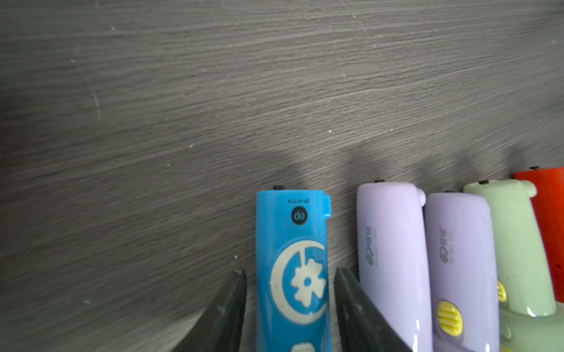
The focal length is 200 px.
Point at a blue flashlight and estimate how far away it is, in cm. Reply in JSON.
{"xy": [291, 238], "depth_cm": 8.1}
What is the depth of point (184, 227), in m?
0.103
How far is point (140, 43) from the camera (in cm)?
10.4
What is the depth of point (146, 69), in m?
0.104
